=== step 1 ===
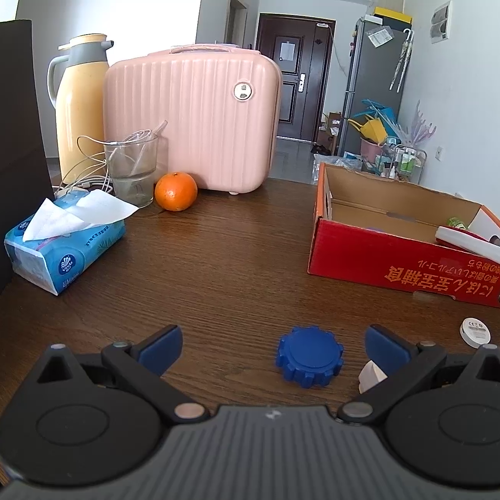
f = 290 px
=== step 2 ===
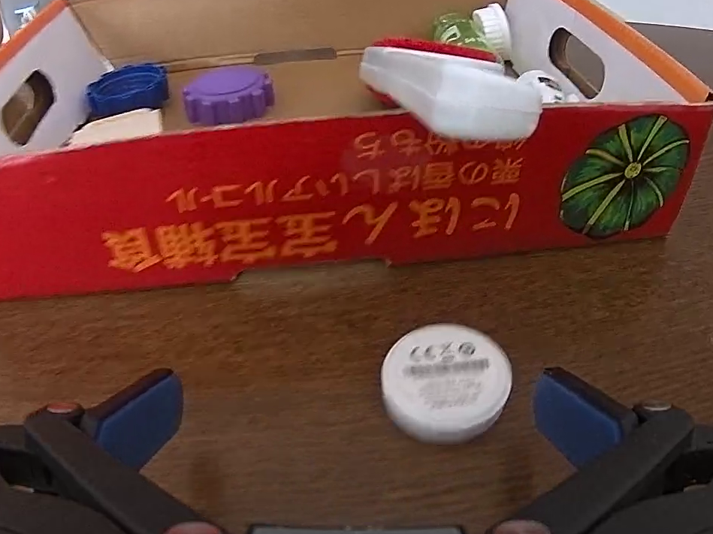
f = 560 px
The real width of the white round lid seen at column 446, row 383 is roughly 41 mm.
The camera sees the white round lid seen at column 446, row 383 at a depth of 167 mm.
